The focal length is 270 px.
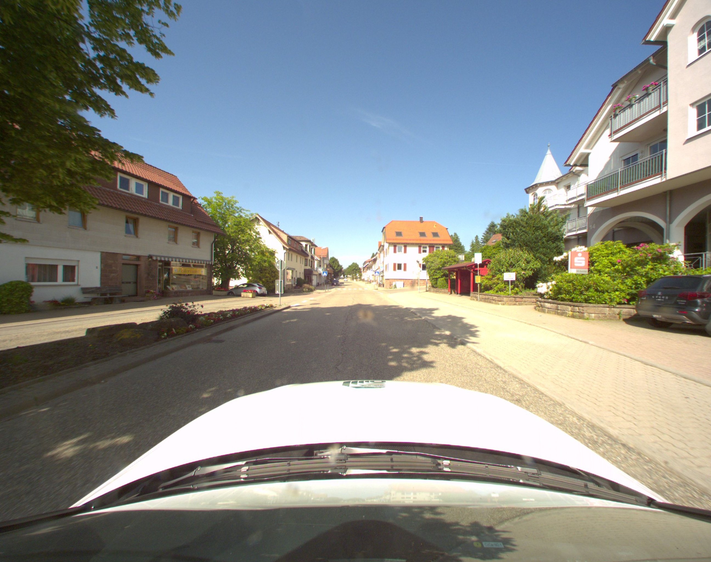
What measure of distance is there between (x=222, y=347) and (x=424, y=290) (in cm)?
2858

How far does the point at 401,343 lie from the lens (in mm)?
6550

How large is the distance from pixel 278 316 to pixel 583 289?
39.8ft

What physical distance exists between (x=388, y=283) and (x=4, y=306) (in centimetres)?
3998

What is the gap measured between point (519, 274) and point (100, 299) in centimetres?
2324

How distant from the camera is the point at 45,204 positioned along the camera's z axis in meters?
4.17

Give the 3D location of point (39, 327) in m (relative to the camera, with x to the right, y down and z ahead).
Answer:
(-11.01, 1.63, 9.13)

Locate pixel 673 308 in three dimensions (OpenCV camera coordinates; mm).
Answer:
(8173, 750, 6940)

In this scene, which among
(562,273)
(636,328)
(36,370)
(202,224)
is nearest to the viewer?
(36,370)

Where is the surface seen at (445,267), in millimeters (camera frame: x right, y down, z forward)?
(7846, -1063, 24591)

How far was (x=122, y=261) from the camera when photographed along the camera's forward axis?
16.0 metres

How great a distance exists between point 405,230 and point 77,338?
42774 millimetres

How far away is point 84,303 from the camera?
14.2m

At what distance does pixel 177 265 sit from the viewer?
2284 cm

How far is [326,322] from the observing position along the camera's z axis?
976 centimetres

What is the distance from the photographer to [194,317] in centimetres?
786

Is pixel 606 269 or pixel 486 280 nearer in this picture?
pixel 606 269

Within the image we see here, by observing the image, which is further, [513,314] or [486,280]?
[486,280]

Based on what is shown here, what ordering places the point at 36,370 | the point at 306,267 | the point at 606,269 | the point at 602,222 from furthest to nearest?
the point at 306,267 → the point at 602,222 → the point at 606,269 → the point at 36,370

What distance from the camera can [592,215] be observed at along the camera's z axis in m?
16.0

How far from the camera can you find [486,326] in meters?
8.54

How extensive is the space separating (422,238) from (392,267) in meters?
6.89

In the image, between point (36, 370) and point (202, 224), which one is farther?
point (202, 224)
